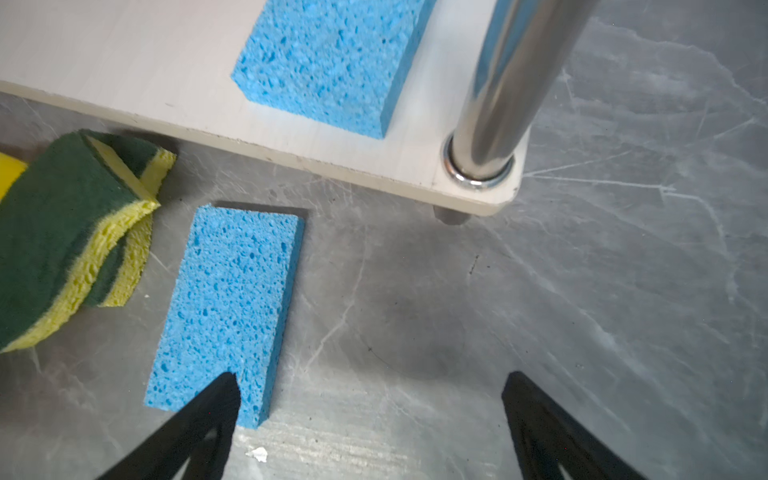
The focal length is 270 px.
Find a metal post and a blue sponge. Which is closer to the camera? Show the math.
Metal post: pixel (534, 29), depth ≈ 5.3 cm
Blue sponge: pixel (225, 322), depth ≈ 17.1 cm
Compare the depths: 5.3 < 17.1
Closer: metal post
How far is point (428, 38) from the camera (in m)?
0.137
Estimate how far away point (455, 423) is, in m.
0.156
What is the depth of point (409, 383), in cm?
16.4
